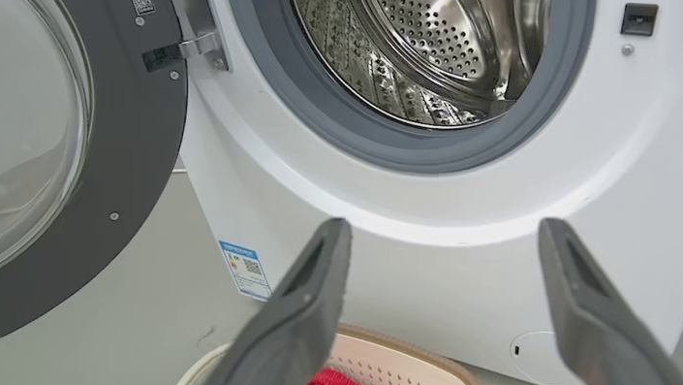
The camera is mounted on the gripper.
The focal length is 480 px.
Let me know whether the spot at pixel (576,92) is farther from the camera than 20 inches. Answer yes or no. no
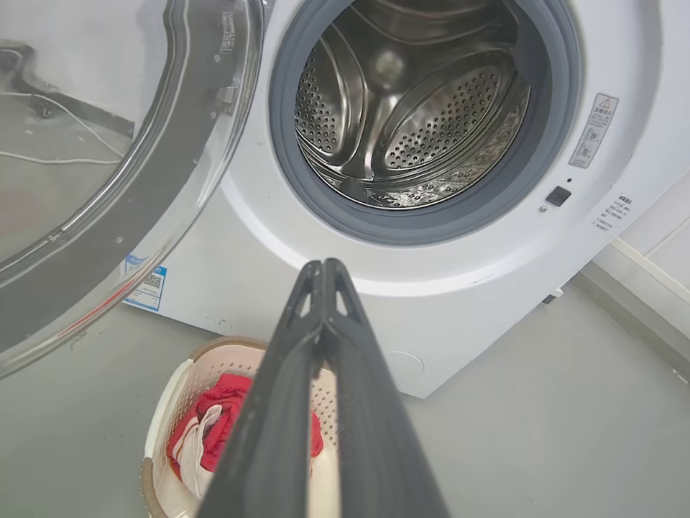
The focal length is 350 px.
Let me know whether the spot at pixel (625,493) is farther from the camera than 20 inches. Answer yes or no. yes
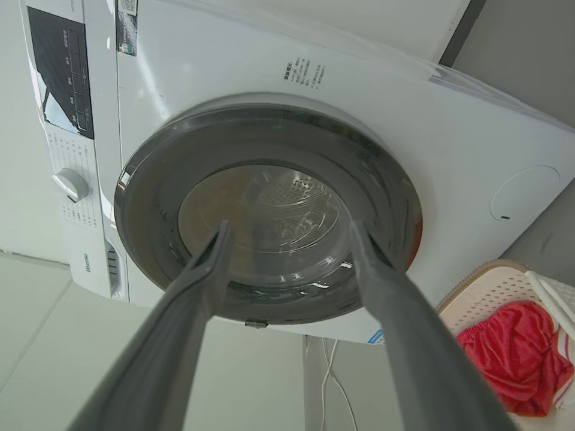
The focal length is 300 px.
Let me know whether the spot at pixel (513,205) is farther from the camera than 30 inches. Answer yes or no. no
